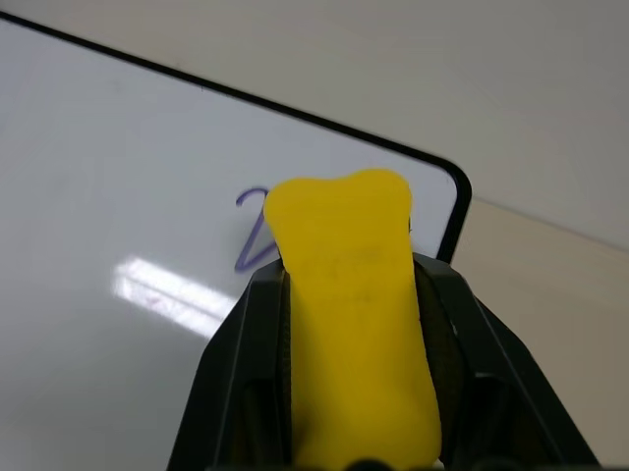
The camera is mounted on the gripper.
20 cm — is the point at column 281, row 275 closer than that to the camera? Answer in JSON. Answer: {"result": true}
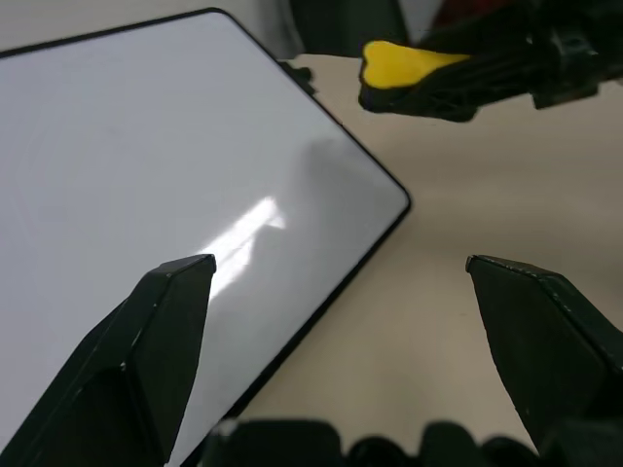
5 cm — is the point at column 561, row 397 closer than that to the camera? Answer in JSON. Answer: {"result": false}
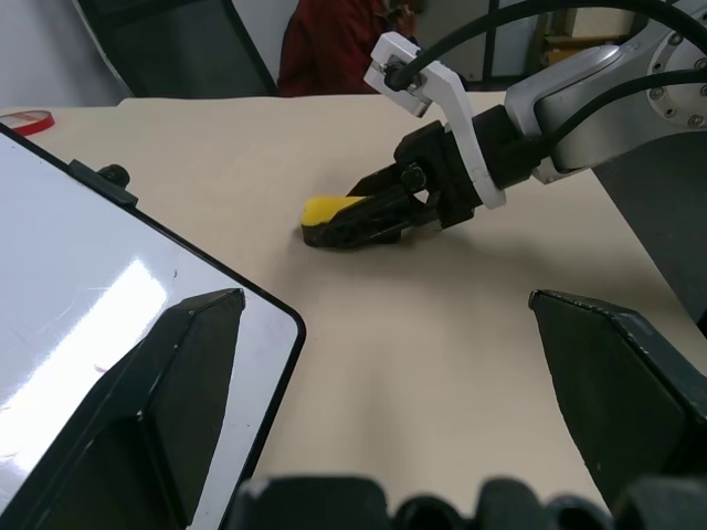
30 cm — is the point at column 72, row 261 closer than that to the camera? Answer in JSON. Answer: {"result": true}
